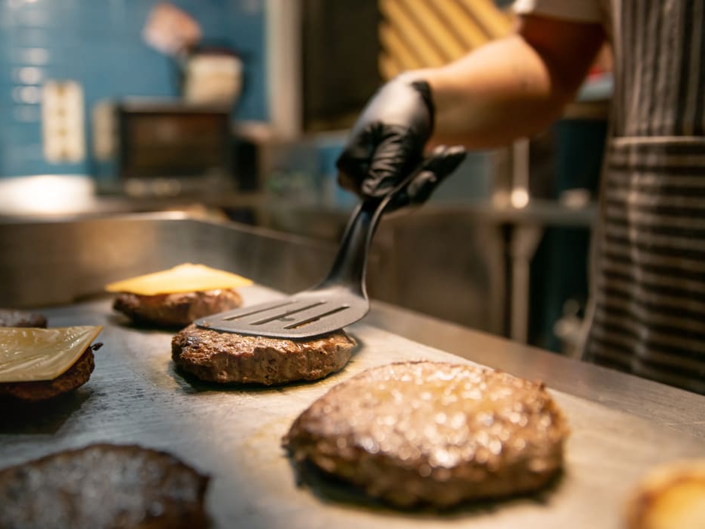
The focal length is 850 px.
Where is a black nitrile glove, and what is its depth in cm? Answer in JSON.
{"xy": [388, 137], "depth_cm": 59.4}
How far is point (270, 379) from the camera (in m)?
0.459
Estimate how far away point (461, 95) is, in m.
0.647
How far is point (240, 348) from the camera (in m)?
0.463
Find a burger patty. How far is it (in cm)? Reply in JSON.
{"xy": [434, 435], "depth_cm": 36.0}
